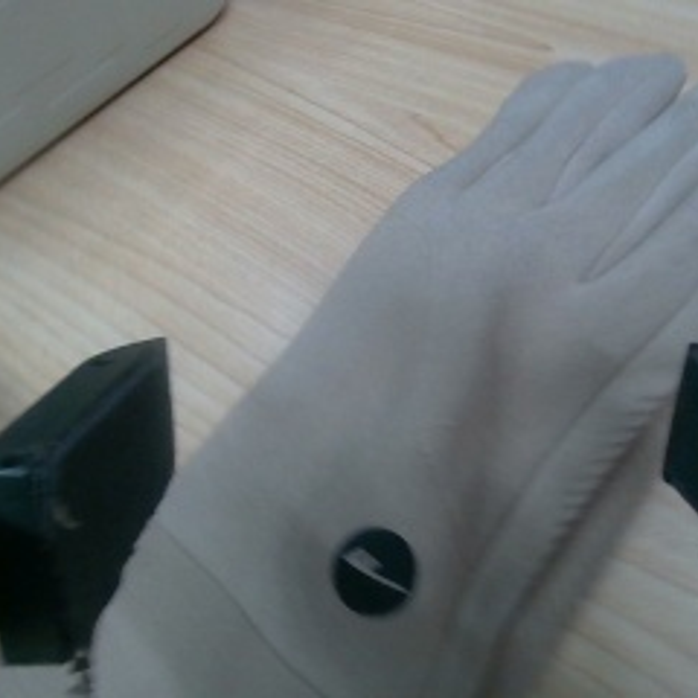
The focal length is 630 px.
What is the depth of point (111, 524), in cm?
7.7
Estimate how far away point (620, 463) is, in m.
0.138
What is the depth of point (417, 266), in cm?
14.7
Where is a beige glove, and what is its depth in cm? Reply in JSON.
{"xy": [356, 545], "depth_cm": 11.9}
